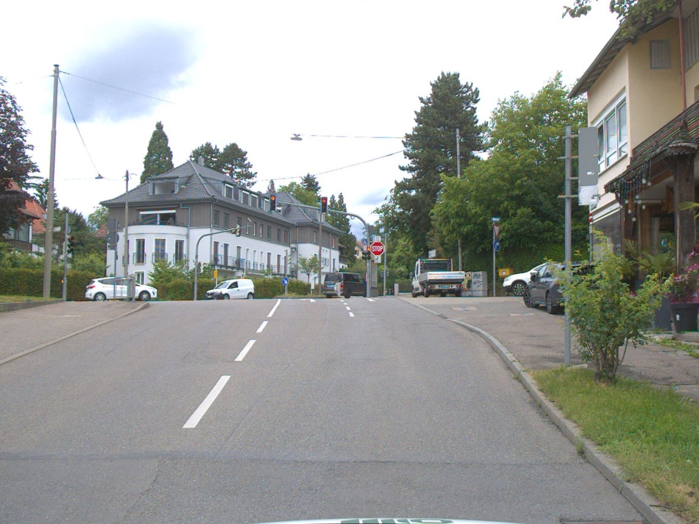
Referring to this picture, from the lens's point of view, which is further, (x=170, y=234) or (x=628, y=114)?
(x=170, y=234)

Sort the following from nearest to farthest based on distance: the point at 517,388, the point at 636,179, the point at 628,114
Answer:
the point at 517,388, the point at 636,179, the point at 628,114

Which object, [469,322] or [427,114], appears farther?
[427,114]

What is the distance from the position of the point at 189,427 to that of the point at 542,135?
3474 centimetres

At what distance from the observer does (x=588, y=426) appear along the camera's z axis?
6.42 m

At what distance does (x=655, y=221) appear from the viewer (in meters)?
19.7

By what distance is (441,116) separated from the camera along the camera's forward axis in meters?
54.6

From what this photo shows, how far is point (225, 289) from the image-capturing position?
57.1 m

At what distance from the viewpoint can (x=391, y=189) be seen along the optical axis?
55835 millimetres

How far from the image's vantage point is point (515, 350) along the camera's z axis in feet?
39.5

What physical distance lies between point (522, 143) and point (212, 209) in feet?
132

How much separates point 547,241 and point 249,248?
46.7 m

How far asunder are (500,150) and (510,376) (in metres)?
29.9

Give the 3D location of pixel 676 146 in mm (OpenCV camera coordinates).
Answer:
(7135, -2391, 15255)

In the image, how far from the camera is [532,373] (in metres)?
9.59

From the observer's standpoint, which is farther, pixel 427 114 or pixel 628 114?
pixel 427 114

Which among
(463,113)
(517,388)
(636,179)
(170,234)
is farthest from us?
(170,234)

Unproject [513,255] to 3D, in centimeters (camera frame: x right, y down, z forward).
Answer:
(922, -36, 3947)

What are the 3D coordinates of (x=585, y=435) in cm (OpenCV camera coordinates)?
(205, 144, 611)

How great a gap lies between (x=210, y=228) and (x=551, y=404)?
65423 millimetres

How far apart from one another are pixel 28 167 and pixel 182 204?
149 feet

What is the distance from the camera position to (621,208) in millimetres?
18679

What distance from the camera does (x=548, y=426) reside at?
6.76 metres
